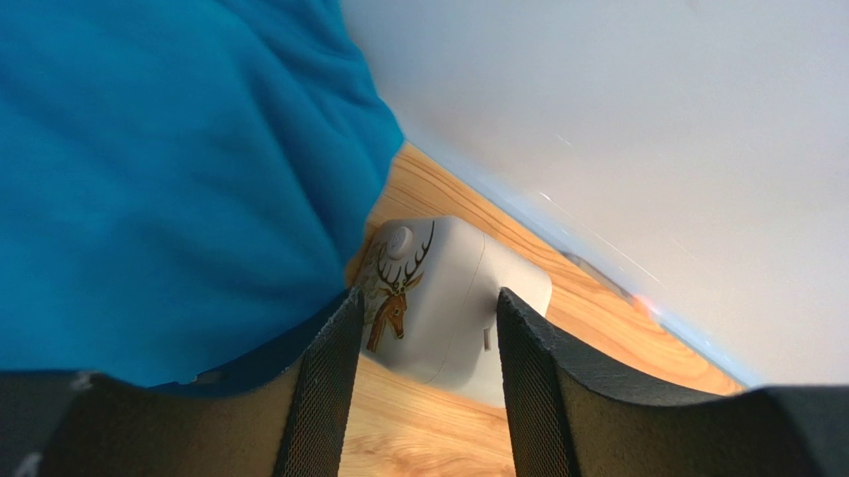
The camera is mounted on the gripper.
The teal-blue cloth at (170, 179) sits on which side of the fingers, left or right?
Left
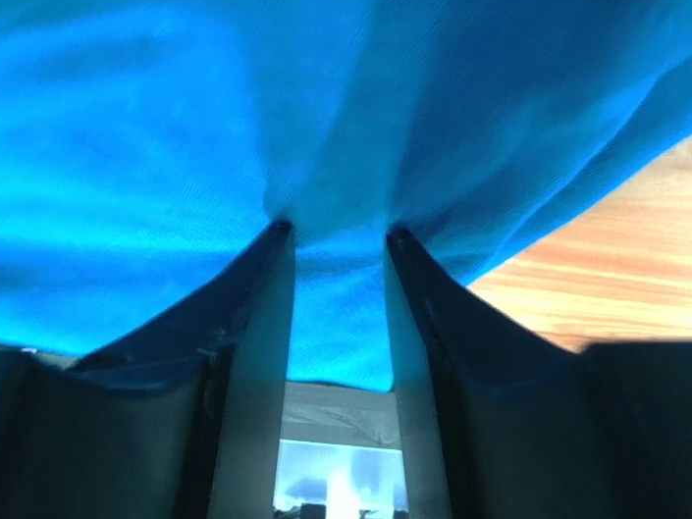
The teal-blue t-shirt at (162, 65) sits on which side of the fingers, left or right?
Left
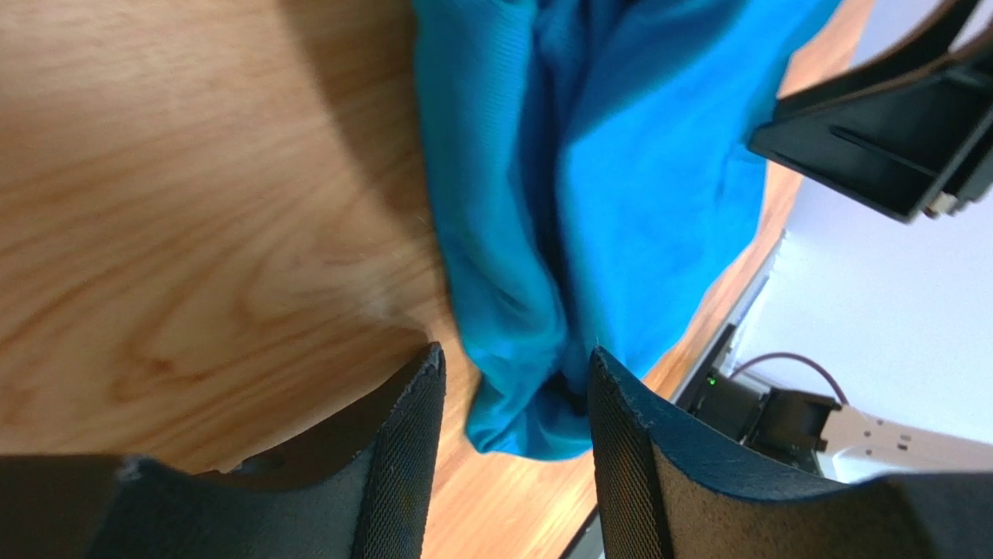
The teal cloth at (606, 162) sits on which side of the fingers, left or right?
Right
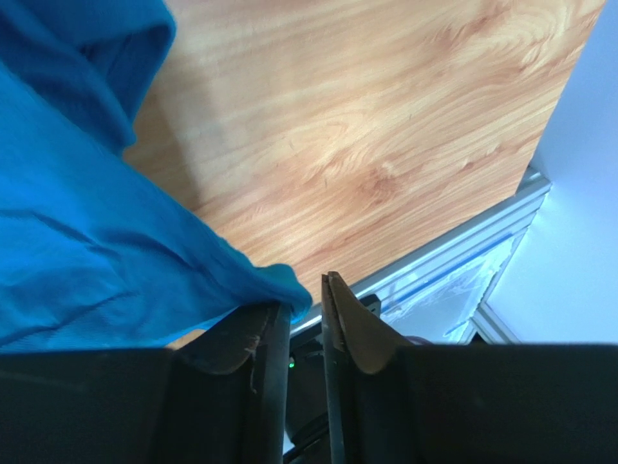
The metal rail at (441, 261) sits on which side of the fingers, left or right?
Right
